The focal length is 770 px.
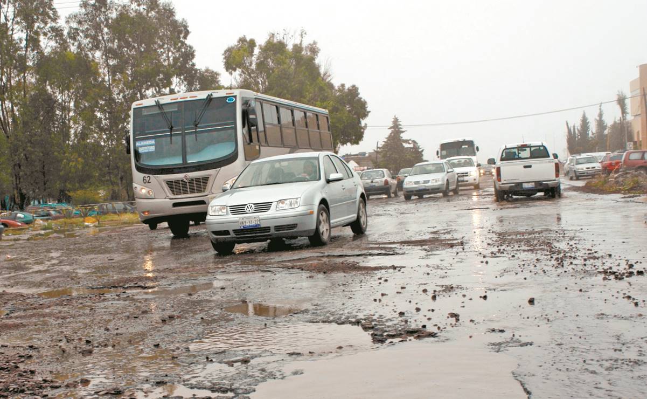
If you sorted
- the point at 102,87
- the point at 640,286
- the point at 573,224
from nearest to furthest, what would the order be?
the point at 640,286, the point at 573,224, the point at 102,87

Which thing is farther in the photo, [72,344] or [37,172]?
[37,172]

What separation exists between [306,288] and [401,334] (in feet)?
8.72

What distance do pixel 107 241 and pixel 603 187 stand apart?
20156 mm

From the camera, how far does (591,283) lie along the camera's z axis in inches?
286

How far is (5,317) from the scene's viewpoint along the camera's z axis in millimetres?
7195

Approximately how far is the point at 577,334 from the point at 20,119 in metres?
57.1

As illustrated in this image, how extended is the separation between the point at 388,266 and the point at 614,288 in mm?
3131

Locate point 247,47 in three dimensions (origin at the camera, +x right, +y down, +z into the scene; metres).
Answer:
(-6.32, -12.66, 63.75)

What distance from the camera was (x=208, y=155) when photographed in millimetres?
18547

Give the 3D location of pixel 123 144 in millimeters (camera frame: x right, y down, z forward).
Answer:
(-14281, -3897, 54625)

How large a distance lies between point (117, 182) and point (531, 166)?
149 ft

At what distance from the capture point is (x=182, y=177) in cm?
1836

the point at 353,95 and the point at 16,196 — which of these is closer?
the point at 16,196

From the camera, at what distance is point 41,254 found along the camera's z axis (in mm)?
15562

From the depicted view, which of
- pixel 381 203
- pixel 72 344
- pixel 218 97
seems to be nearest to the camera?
pixel 72 344

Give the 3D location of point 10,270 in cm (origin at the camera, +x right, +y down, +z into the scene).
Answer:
(-500, 114, 1224)

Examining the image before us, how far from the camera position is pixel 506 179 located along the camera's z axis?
2430cm

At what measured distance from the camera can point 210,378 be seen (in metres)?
4.50

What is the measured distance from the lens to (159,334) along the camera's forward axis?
19.6 ft

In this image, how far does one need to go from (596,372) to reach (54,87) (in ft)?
195

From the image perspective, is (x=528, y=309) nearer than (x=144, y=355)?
No

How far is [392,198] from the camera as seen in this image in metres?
37.5
